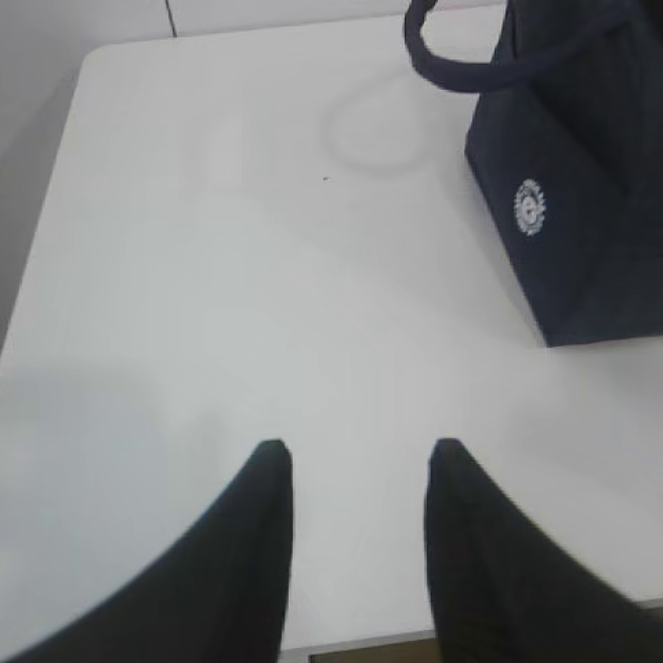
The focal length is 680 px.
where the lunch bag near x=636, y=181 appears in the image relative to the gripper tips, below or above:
Above.
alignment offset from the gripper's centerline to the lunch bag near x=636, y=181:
Right 11 cm; up 3 cm.
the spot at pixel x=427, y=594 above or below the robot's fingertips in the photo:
Below.
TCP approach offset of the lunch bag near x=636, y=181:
16 cm.
